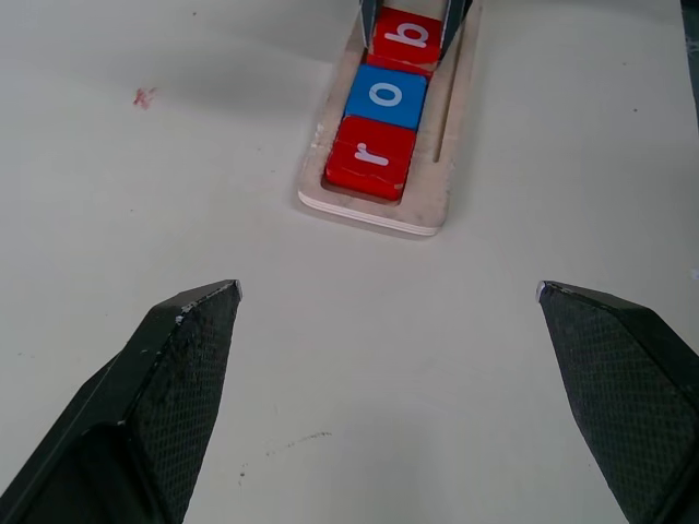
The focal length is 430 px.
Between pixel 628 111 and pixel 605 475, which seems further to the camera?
pixel 628 111

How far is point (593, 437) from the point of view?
8.1 centimetres

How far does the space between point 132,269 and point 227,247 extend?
0.034 m

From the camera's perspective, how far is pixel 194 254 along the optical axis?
15.6 centimetres

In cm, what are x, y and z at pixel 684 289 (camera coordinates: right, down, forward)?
(12.6, 1.0, 16.0)

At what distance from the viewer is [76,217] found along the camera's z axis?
0.519 ft

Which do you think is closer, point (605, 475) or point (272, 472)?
point (605, 475)

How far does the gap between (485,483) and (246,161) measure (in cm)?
14.3

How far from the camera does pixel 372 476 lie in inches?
5.10

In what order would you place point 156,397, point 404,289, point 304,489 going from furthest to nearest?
point 404,289 → point 304,489 → point 156,397

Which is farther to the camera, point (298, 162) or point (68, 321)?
point (298, 162)

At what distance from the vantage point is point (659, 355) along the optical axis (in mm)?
66

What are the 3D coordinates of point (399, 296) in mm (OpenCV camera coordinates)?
(18, 12, 156)

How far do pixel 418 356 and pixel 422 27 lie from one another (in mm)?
148

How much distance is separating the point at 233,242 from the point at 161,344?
96 millimetres

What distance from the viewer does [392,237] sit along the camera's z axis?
165mm

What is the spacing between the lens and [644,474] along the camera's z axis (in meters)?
0.067

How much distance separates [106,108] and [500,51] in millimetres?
180

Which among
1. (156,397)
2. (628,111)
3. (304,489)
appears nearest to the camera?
(156,397)

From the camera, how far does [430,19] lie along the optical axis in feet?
0.648

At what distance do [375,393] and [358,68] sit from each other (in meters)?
0.137

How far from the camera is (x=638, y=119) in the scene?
19.5 centimetres

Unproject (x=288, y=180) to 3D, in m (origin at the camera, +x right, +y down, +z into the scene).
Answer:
(-0.024, -0.033, 0.171)
